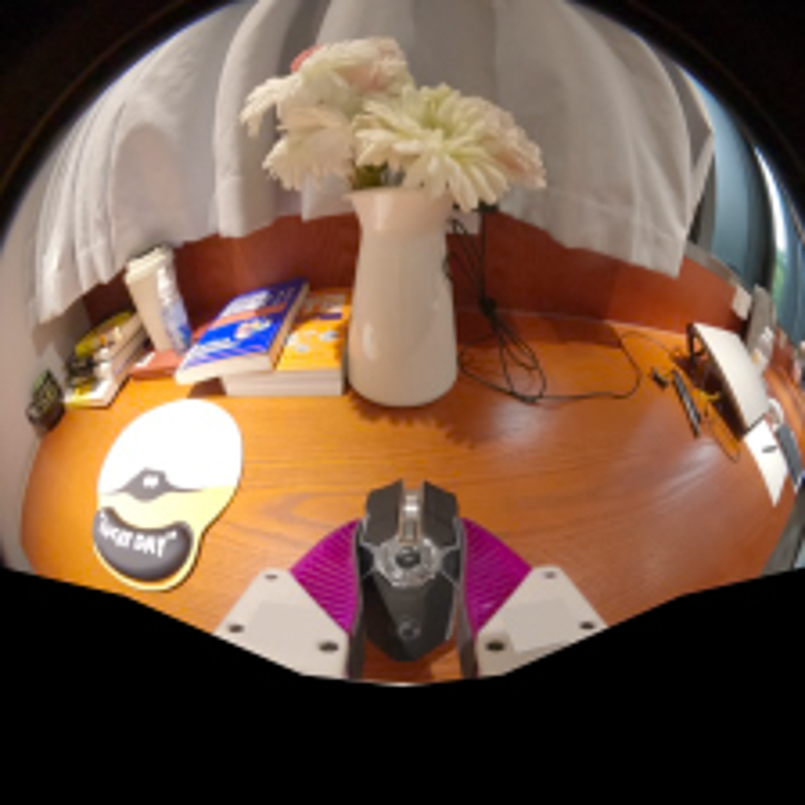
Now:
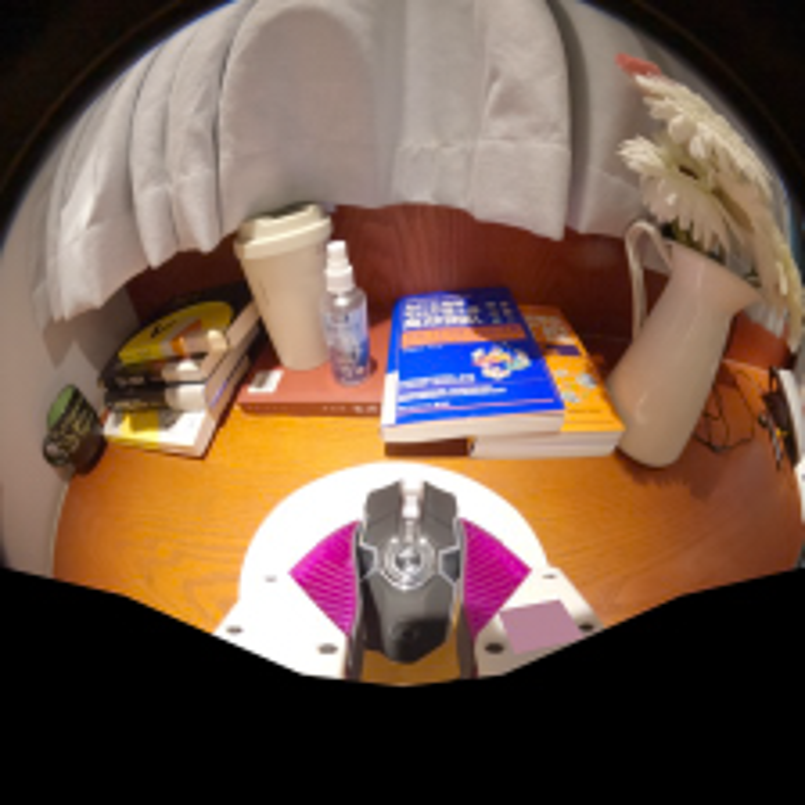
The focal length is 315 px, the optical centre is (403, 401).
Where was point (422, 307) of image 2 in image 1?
[239, 300]
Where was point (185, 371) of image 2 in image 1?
[103, 354]
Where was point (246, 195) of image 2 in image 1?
[125, 249]
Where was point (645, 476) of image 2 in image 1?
[376, 413]
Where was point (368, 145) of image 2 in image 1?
[187, 202]
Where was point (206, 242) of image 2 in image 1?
[104, 278]
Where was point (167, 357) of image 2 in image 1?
[97, 347]
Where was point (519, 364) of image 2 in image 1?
[262, 327]
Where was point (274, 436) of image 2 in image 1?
[142, 392]
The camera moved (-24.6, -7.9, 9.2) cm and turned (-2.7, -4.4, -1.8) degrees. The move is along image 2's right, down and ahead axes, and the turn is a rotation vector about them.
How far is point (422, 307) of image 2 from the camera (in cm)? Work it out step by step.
Match in image 1: (239, 300)
Lens distortion: too large to triangulate
Depth by eye ~ 35.7 cm
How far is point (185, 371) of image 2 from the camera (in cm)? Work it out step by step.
Match in image 1: (103, 354)
Lens distortion: too large to triangulate
Depth by eye ~ 26.3 cm
